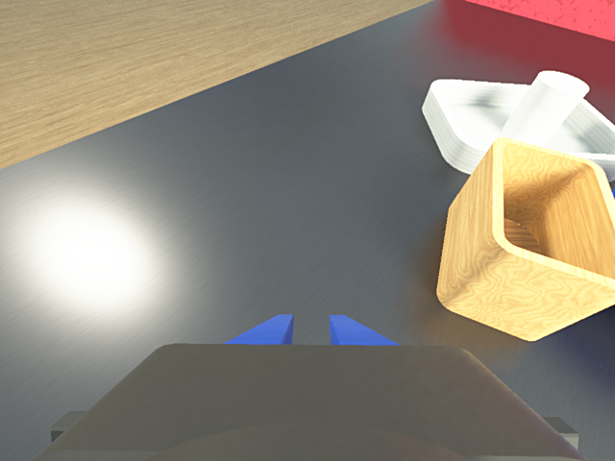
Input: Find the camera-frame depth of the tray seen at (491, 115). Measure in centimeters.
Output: It's about 33.5 cm away.
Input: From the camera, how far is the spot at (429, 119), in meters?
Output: The depth is 0.319 m.
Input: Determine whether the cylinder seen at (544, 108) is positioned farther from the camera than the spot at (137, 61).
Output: no
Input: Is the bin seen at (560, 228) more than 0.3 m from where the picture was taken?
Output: no
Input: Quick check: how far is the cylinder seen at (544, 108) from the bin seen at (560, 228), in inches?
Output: About 5.9 in apart.
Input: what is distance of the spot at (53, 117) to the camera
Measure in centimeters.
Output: The spot at (53, 117) sits about 141.5 cm away.
